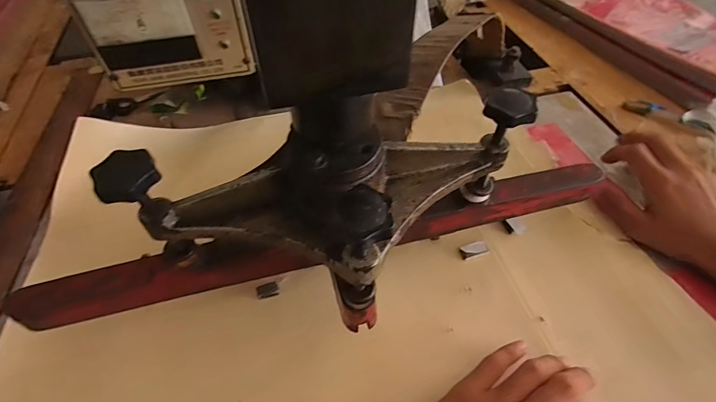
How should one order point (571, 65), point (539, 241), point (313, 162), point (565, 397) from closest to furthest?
point (313, 162), point (565, 397), point (539, 241), point (571, 65)

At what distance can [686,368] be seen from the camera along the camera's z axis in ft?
1.030

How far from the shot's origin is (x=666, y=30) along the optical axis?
596 millimetres

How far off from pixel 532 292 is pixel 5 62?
0.841m

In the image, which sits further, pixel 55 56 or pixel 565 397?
pixel 55 56

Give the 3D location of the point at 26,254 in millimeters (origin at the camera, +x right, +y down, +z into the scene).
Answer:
(-336, 54, 394)

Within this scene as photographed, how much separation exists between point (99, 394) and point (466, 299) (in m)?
0.302

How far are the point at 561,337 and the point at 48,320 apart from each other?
40.0 centimetres

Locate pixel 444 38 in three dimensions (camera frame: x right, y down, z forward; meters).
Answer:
(0.092, -0.174, 0.406)

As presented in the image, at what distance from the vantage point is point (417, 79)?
1.183 ft

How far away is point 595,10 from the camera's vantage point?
2.211 feet

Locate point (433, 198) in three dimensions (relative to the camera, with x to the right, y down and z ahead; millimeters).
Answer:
(52, -2, 265)

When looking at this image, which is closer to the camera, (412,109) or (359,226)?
(359,226)

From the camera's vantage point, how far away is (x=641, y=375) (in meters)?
0.310

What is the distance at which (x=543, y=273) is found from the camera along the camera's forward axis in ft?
1.189

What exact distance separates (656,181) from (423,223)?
9.21 inches

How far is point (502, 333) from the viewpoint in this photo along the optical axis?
12.98 inches

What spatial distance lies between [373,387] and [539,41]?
620mm

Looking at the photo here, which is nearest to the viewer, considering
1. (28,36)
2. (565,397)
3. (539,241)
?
(565,397)

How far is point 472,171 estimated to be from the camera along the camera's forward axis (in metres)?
0.277

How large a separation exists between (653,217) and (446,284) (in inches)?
8.20

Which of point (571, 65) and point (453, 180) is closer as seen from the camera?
point (453, 180)

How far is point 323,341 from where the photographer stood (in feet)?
1.061
